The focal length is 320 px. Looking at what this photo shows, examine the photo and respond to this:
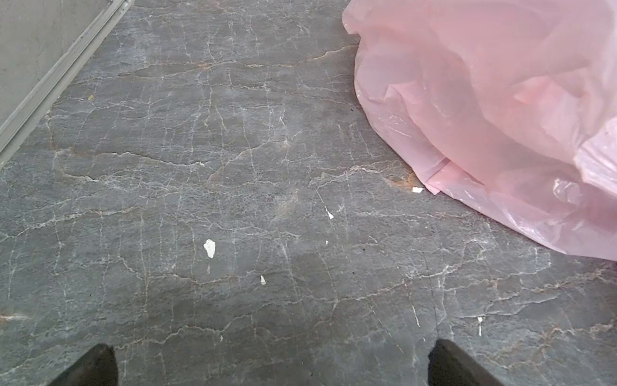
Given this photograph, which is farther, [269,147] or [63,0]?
[63,0]

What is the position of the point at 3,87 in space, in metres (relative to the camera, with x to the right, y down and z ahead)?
(-0.282, -0.090, 0.259)

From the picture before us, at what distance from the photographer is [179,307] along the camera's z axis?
0.153 m

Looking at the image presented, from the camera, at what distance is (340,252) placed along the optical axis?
0.586 ft

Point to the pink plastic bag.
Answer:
[531, 87]

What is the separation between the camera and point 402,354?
0.507 ft

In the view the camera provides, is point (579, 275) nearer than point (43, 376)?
No

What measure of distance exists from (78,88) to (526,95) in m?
0.288

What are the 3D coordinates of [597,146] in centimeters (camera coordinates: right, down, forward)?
(10.0, -1.5, 12.4)

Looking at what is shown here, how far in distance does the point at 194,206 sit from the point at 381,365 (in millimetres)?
126

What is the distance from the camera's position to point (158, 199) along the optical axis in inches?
7.25

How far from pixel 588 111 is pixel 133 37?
0.318 m

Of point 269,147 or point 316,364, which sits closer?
point 316,364

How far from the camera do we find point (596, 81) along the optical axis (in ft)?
0.363

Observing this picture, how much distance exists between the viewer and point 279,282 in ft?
0.544

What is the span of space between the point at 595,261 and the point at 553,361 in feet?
0.213

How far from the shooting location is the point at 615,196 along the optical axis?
0.136 m

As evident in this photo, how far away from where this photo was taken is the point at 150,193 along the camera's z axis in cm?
18.6
